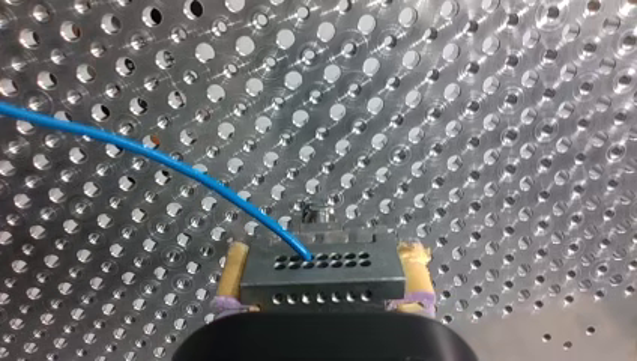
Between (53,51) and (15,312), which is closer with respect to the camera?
(53,51)

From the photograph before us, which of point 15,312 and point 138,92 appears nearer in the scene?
point 138,92

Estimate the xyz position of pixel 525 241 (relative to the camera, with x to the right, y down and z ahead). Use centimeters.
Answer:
(12.7, 3.0, 28.1)

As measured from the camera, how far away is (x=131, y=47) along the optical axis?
220 mm

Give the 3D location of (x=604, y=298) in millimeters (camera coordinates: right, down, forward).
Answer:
(189, 70, 301)

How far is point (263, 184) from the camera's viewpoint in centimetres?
25.5

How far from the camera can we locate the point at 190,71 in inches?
8.94

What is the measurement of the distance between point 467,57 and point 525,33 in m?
0.029

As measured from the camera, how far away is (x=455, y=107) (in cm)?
24.2

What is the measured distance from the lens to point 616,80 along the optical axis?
239 millimetres

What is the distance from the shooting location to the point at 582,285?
296 mm

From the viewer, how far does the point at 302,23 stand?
0.720 ft

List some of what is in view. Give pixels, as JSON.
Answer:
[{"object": "dark connector", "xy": [301, 283]}]

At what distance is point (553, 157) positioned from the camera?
0.257 m

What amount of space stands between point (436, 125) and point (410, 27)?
0.053m

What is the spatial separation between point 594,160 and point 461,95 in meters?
0.090

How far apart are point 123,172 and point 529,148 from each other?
22.4 centimetres
